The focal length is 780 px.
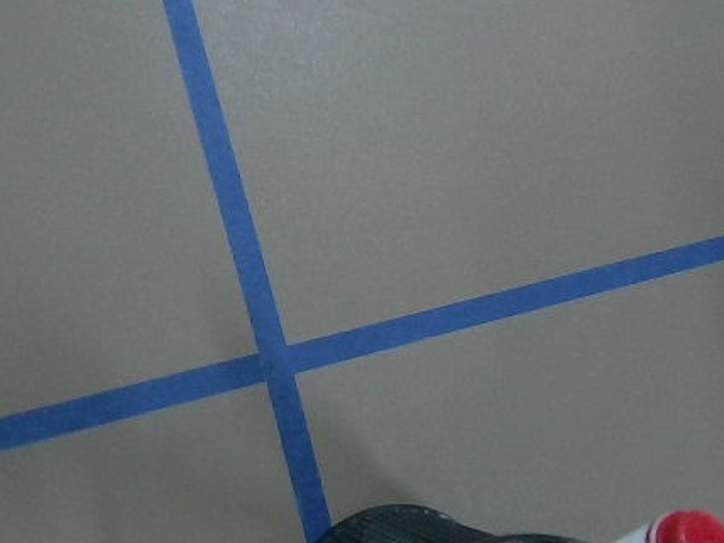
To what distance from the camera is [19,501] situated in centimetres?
23.7

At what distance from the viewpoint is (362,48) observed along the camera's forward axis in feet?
0.969

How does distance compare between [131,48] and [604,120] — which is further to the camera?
[604,120]

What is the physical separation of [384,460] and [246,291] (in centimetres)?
7.6

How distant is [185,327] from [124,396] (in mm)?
30

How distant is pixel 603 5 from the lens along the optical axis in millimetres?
329

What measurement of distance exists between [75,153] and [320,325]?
100 mm

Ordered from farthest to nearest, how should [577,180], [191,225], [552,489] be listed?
[577,180] → [552,489] → [191,225]

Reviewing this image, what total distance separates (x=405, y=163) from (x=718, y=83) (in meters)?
0.151

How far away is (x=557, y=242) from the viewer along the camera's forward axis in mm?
305

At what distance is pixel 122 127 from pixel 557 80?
17.0 centimetres

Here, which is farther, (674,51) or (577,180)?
(674,51)

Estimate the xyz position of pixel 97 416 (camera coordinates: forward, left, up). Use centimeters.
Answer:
(24.7, 8.5, -4.7)

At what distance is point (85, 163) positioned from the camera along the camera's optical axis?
0.260m

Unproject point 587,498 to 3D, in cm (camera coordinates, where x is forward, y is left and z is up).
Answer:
(29.0, -8.5, -8.5)

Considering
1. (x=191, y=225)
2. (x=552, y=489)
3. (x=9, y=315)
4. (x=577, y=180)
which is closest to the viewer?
(x=9, y=315)

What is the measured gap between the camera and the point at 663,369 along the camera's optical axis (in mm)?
309

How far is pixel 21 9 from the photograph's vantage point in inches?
10.35

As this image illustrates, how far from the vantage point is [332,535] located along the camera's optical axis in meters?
0.255

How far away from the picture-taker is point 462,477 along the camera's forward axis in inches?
10.95

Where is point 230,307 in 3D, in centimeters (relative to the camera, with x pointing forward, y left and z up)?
(26.5, 4.5, -1.2)

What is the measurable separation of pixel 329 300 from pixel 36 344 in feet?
0.319
